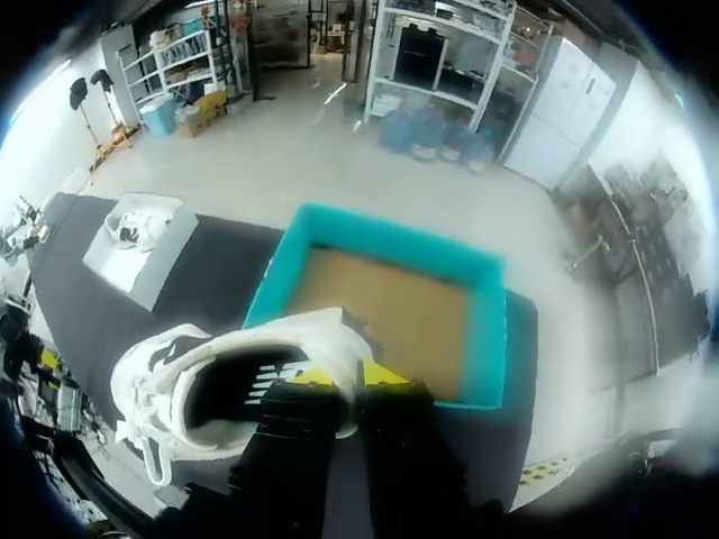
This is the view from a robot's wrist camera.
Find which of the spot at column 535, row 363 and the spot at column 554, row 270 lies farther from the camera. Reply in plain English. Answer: the spot at column 554, row 270
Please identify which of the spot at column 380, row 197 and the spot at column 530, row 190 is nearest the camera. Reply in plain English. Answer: the spot at column 380, row 197
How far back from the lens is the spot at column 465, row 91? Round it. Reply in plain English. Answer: Its depth is about 6 feet.
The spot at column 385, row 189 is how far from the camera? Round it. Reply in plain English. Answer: Roughly 6 feet from the viewpoint.
